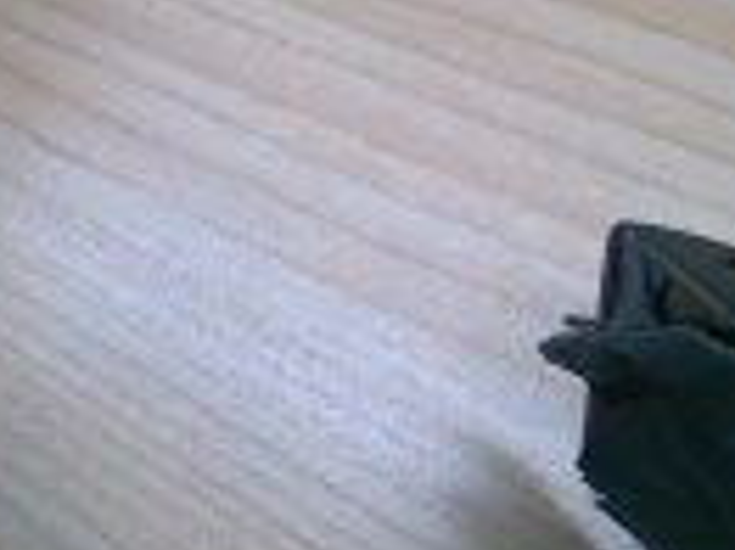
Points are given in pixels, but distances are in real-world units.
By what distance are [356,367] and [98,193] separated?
0.032m

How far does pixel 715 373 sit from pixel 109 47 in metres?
0.080

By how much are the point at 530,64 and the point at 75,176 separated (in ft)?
0.174

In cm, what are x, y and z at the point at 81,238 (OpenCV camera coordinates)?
(-2.9, -0.4, 12.2)

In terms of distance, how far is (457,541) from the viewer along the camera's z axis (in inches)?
4.48

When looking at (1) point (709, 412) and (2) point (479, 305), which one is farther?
(2) point (479, 305)

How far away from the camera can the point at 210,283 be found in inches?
4.80

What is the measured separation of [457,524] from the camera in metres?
0.115

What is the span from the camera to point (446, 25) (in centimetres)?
14.4

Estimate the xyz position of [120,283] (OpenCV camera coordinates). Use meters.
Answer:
(-0.025, 0.001, 0.120)

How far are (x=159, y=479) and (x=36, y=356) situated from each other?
17 mm

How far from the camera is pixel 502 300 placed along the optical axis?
127 mm

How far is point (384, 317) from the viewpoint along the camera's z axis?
0.123m

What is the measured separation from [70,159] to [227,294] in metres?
0.023

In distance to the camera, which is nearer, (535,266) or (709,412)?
(709,412)

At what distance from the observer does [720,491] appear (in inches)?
3.21

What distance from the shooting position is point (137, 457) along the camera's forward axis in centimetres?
11.2

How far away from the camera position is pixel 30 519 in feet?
0.351

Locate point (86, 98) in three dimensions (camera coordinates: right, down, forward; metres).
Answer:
(-0.031, -0.019, 0.130)

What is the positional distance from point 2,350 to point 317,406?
3.1 centimetres
